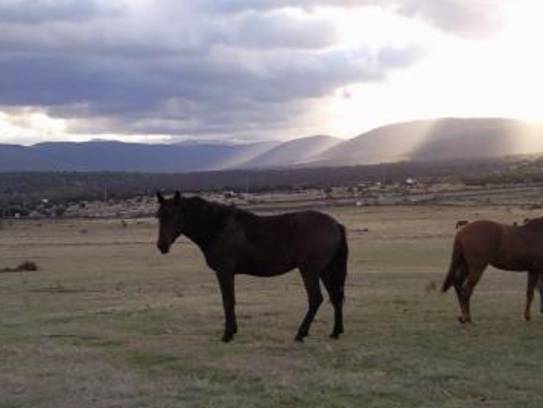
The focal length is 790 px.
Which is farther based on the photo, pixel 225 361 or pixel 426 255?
pixel 426 255

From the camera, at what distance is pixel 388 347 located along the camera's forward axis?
11.7 meters

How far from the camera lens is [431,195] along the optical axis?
75337mm

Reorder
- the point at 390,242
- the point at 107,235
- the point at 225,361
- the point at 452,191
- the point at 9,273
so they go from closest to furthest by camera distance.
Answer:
the point at 225,361, the point at 9,273, the point at 390,242, the point at 107,235, the point at 452,191

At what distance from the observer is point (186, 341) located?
40.3 ft

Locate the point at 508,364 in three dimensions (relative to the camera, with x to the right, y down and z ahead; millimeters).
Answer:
(3170, 2151, 10610)

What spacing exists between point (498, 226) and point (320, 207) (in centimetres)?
5132

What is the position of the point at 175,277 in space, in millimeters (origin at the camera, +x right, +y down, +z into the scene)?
(-3200, 2465, 26137)

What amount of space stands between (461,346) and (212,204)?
14.5 ft

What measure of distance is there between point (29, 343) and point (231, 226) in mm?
3707

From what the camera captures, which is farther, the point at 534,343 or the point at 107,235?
the point at 107,235

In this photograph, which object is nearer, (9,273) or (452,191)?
(9,273)

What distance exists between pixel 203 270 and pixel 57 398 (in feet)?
66.7

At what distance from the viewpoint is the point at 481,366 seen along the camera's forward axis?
1050 cm

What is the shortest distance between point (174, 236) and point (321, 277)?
274cm

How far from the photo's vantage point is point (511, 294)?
1891cm

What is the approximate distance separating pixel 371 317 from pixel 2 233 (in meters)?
43.3

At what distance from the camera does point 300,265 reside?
12.7 m

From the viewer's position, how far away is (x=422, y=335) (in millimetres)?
12841

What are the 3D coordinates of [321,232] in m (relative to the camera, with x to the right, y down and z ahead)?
(0.80, 0.46, 12.70)

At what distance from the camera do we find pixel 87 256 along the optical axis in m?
36.1

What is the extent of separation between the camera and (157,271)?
93.9ft

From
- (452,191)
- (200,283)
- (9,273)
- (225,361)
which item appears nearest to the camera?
(225,361)
